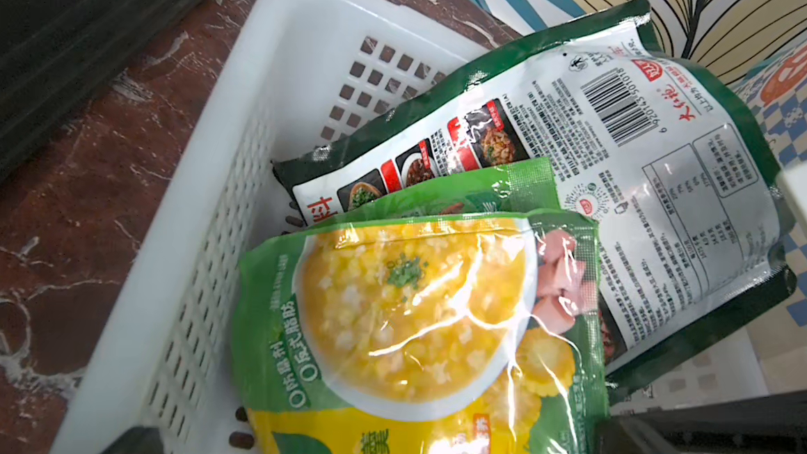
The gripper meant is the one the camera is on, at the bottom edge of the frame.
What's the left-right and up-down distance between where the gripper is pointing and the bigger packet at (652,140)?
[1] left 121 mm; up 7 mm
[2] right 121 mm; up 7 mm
2
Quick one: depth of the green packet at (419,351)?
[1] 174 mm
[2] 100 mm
1
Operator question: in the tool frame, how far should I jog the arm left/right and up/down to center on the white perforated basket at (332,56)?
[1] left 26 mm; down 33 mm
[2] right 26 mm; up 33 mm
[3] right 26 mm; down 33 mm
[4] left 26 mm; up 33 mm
4
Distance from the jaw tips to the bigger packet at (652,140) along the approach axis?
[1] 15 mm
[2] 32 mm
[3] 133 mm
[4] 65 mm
3
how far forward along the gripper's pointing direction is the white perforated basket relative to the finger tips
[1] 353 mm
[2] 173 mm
2
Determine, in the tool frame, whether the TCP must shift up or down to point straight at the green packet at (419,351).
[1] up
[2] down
2
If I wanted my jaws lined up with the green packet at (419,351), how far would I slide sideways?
right 13 mm
